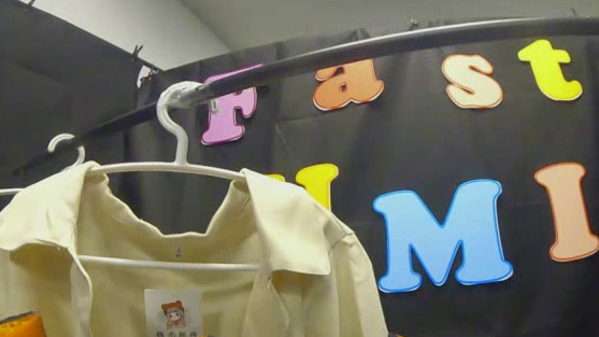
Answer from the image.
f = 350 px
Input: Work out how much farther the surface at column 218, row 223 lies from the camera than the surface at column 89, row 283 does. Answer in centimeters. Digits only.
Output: 11.9
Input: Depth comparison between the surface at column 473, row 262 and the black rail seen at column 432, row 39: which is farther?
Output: surface at column 473, row 262
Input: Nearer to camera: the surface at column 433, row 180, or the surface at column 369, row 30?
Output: surface at column 433, row 180
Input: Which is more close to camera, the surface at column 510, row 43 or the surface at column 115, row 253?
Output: surface at column 115, row 253
